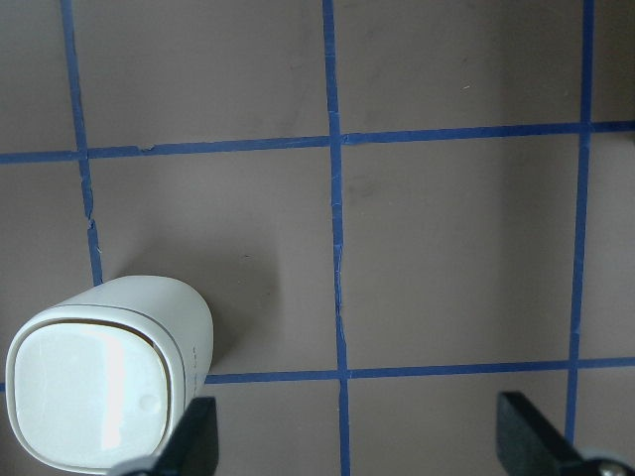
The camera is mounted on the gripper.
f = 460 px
Prompt: Estimate how far the lid sits to the left or right of the gripper tips. Use cm. Leave out the unit. Use signs: + is right.
Response: -17.9

Prompt: find the forward offset of the lid from the fingertips along the gripper's pointing direction
Use cm. Leave out the unit.
Response: 16.9

